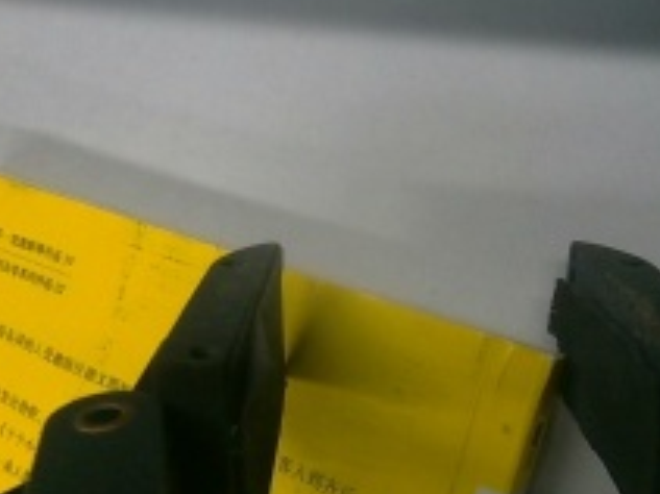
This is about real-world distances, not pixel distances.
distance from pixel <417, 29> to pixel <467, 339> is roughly 6cm
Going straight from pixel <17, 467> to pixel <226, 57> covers 9cm.
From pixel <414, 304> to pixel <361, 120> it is 4cm.
